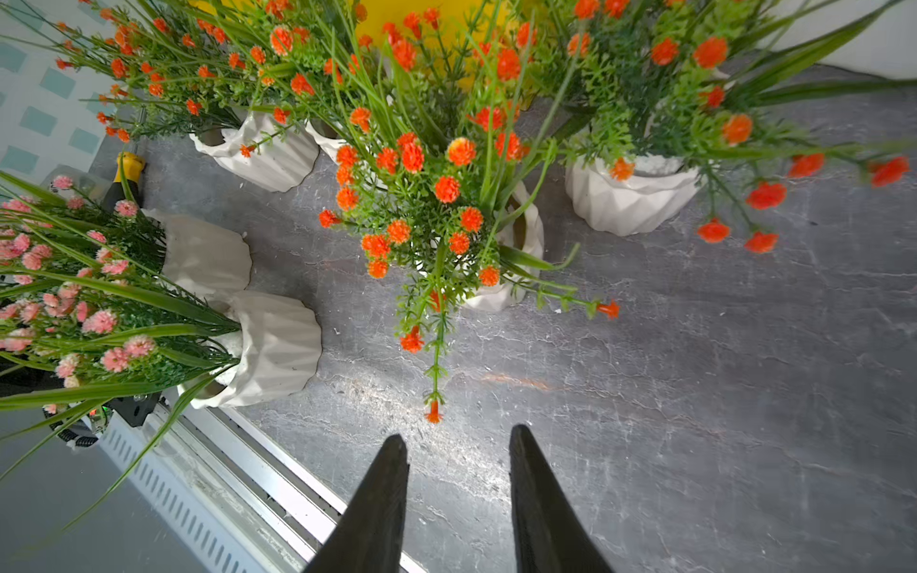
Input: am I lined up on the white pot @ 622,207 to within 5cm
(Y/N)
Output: N.
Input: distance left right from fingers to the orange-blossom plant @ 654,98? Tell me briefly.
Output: Best guess: 8.4cm right.
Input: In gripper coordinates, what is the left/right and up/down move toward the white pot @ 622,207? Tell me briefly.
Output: It's 10.8cm right and 3.3cm up in the gripper's frame.
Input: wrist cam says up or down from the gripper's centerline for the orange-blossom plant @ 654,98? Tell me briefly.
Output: Go up to aim at the orange-blossom plant @ 654,98.
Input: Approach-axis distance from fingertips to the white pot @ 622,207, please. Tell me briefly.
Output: 14.0cm ahead.
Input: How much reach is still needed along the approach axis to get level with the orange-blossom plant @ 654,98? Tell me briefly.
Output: Looks like 8.9cm.
